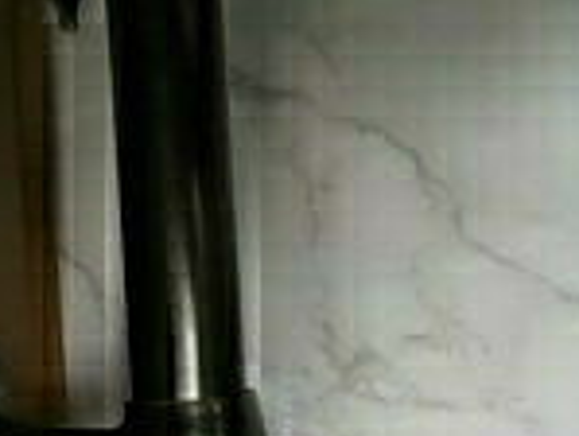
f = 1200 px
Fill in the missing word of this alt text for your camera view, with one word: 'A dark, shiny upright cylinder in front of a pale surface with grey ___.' veins
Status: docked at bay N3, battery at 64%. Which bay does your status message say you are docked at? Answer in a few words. Bay N3
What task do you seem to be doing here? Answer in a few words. Can't tell from this view
Estimate depth: the spot seen at (x=172, y=196). Reply in plain English. 21.4 cm.
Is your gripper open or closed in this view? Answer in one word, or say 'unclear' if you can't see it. Unclear
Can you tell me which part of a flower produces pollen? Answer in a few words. The anther
